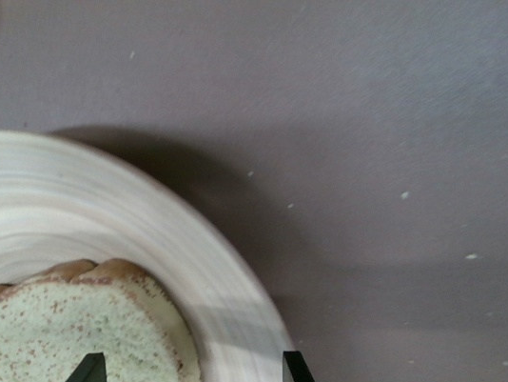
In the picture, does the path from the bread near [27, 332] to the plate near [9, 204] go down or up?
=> Up.
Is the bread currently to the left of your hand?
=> Yes.
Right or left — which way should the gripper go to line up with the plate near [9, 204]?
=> Left.
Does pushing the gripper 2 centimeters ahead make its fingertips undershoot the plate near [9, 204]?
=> Yes.
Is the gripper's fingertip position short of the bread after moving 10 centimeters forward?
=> No.
